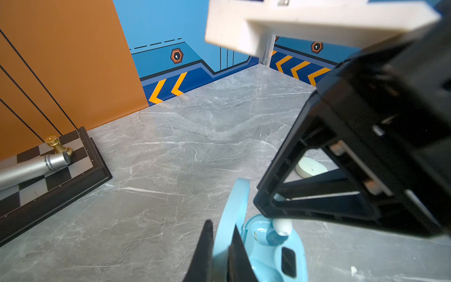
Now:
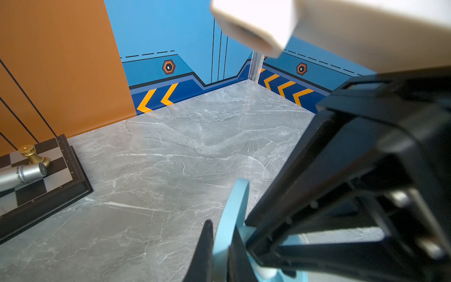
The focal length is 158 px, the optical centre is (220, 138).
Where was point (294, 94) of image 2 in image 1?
[309, 75]
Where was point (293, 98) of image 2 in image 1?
[308, 80]
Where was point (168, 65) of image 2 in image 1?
[176, 54]
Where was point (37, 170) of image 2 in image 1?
[62, 158]
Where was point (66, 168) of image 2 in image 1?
[87, 157]
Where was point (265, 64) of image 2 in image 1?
[276, 46]
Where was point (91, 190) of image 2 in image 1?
[111, 177]
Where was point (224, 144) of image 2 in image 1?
[236, 130]
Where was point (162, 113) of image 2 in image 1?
[173, 102]
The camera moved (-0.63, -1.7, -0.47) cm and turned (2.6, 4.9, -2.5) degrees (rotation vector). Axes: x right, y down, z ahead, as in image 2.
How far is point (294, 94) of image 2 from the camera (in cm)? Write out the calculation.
In image 1: (309, 75)
Lens distortion: small, but non-square pixels can throw off triangulation
Estimated depth ~ 72.2 cm
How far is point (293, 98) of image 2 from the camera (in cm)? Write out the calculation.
In image 1: (308, 80)
Lens distortion: small
Without the rotation = (308, 80) rotated by (-2.6, -4.9, 2.5) degrees = (292, 94)
Shift in y = 94 - 98 = -4 px, too small to triangulate
Estimated depth ~ 73.3 cm
